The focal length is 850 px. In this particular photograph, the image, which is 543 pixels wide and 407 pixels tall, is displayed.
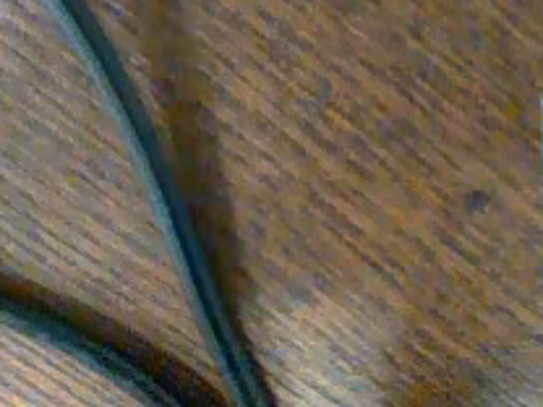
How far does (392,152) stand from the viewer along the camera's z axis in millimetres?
86

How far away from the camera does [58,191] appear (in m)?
0.092

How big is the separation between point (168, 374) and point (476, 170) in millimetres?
41

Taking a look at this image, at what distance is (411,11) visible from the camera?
0.083 m

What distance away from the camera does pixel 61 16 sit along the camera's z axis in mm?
86

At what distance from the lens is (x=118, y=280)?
3.68 inches

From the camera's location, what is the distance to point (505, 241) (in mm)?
87

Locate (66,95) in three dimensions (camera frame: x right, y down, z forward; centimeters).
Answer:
(-2.1, -1.1, 8.9)

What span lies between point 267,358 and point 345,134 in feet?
0.086

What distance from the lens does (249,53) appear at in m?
0.086

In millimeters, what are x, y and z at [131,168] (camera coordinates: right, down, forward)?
(-14, -4, 90)

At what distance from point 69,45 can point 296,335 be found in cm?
3.8

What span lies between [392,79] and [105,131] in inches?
1.19

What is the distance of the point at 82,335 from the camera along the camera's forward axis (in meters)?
0.095

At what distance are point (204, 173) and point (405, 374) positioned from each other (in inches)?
1.21

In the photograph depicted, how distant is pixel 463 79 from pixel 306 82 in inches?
0.61

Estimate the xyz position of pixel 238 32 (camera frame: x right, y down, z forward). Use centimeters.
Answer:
(-0.3, -1.7, 8.6)

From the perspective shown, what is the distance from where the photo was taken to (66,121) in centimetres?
9.0
